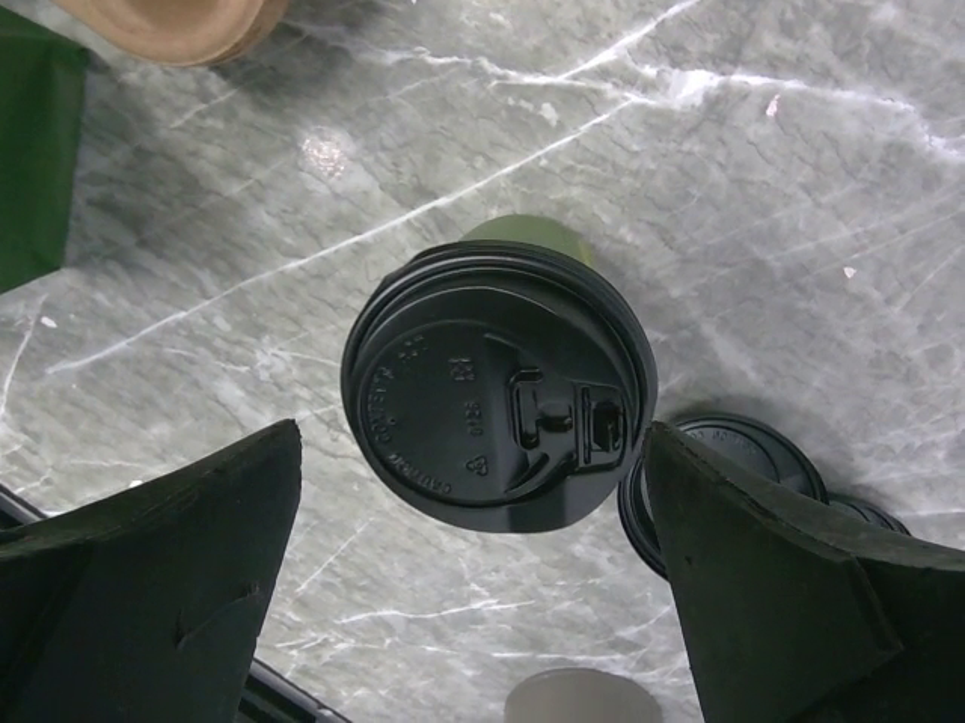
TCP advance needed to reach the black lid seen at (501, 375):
1.4 cm
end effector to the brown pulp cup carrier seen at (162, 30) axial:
11.4 cm
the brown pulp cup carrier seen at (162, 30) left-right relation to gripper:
Left
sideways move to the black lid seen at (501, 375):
Right: 0.7 cm
